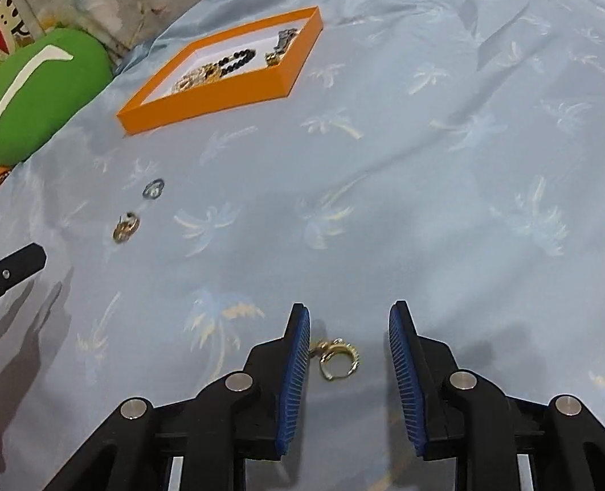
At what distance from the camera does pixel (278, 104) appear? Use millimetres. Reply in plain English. Estimated at 287 millimetres.
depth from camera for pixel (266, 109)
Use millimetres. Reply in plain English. 287 millimetres from the camera.
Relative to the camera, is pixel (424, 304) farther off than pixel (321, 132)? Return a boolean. false
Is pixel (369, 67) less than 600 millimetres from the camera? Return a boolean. true
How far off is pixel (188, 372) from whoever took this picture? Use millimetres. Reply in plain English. The camera is 149 millimetres from pixel (188, 372).
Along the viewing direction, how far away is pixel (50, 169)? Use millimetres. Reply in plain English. Roughly 402 millimetres from the viewpoint.
